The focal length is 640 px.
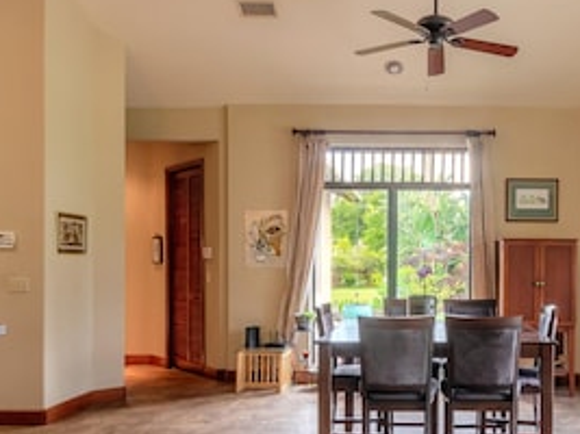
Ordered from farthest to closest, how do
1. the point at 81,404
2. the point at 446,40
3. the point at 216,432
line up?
the point at 81,404
the point at 216,432
the point at 446,40

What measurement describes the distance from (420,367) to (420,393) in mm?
162

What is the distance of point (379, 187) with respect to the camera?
22.6ft

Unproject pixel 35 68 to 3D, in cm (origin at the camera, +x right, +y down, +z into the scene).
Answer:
(-185, -112, 564)

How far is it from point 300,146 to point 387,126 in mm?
939

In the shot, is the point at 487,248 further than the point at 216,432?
Yes

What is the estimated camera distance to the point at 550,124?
21.2 feet

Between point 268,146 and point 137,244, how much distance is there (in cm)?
249

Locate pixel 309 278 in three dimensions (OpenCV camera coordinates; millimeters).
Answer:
(247, 664, 6904)

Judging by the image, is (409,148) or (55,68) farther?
(409,148)

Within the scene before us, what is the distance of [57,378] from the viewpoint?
5.69 metres

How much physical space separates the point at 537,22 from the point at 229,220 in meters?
3.74

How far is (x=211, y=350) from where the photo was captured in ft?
24.1

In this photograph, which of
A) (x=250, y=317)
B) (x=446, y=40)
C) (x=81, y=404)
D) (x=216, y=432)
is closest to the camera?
(x=446, y=40)

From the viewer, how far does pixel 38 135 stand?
18.5 ft

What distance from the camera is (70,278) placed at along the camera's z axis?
19.4 feet

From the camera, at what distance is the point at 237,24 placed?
612 centimetres

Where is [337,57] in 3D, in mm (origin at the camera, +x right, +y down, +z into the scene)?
(504, -1523, 6317)

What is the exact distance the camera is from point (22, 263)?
220 inches

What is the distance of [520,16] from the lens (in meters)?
5.42

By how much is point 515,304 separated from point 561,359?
70 cm

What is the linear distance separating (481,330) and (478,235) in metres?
3.31

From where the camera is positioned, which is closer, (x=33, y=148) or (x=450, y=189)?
(x=33, y=148)
